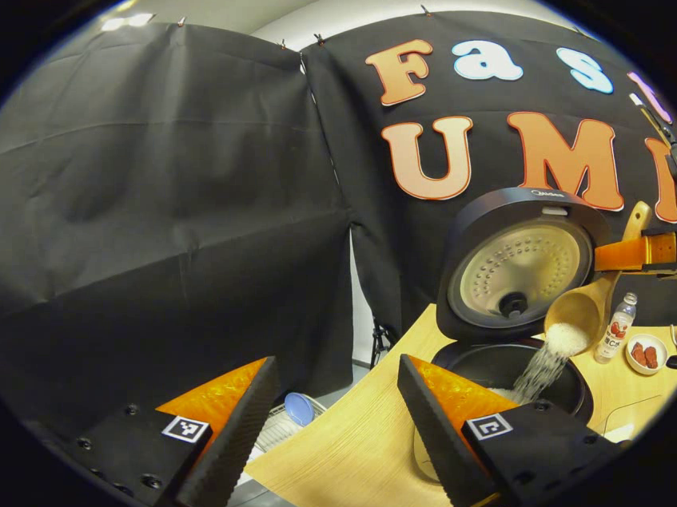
In terms of distance to the camera, between point (x=451, y=326) and point (x=308, y=259) the larger belongs to point (x=308, y=259).
Point (x=396, y=352) is at a depth of 590 millimetres.
From where the picture was taken, point (x=125, y=246) is about 413 millimetres away.
Between point (x=268, y=322) and point (x=257, y=425), the one closer to the camera is point (x=257, y=425).
From where the picture was taken, point (x=339, y=287) is about 1142 millimetres away.
Measured in 3D, the distance from point (x=125, y=246) to point (x=451, y=326) is 649 millimetres.
